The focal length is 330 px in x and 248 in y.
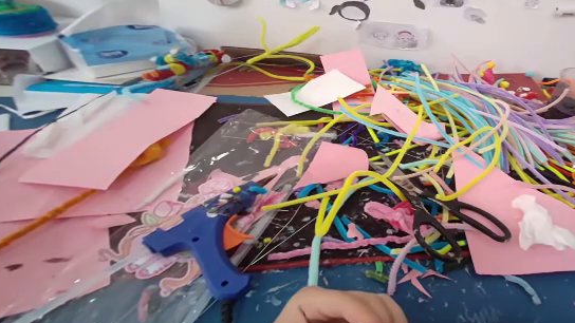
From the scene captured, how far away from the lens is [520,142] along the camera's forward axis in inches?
15.41

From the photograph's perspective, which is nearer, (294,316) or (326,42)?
(294,316)

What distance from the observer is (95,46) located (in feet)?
1.983

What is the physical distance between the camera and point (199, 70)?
656mm

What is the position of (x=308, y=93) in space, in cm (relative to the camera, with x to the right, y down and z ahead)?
(2.9, -14.4, 54.9)

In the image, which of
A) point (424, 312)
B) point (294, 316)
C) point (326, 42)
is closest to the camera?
point (294, 316)

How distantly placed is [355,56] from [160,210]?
0.397m

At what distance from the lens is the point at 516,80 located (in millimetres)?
567

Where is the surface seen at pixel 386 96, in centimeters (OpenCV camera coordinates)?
(13.4, -12.1, 46.3)

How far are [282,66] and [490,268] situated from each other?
54.6cm

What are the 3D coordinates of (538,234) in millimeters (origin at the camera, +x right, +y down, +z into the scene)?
(237, 101, 291)

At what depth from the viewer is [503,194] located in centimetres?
35.1

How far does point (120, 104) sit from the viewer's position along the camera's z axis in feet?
1.827

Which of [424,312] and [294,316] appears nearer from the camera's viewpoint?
[294,316]

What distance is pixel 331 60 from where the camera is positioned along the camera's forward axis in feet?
1.885

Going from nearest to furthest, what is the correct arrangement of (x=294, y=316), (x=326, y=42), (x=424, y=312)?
(x=294, y=316)
(x=424, y=312)
(x=326, y=42)

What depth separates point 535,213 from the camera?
0.296 m

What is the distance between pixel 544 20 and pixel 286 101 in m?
0.520

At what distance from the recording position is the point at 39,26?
2.105ft

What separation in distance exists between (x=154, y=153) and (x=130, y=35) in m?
0.304

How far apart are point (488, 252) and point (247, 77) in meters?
0.529

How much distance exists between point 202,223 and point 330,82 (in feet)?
1.084
